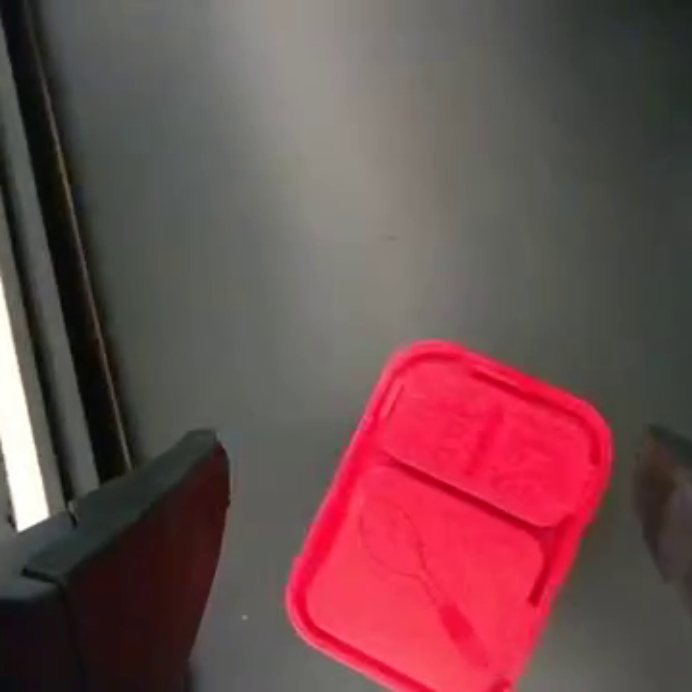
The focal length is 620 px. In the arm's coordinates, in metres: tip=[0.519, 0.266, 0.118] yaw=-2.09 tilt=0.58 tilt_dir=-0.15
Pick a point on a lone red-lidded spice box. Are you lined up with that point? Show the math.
Lone red-lidded spice box: pixel (446, 510)
Spot straight below the gripper: (432, 460)
Gap right in the picture ≈ 0.003 m
Gap up in the picture ≈ -0.009 m
Picture right, in the arm's axes = (cos(yaw), sin(yaw)) = (cos(-2.09), sin(-2.09)) = (-0.496, -0.868)
Picture up, in the arm's axes = (-sin(yaw), cos(yaw)) = (0.868, -0.496)
Move = gap right × picture right + gap up × picture up = 0.003 × (-0.496, -0.868) + (-0.009) × (0.868, -0.496) = (-0.009, 0.002) m
New position = tip + move = (0.519, 0.266) + (-0.009, 0.002) = (0.510, 0.268) m
Distance to move = √((-0.009)² + 0.002²) = 0.009 m
Lined up (within 0.02 m)? 0.009 < 0.02, so yes
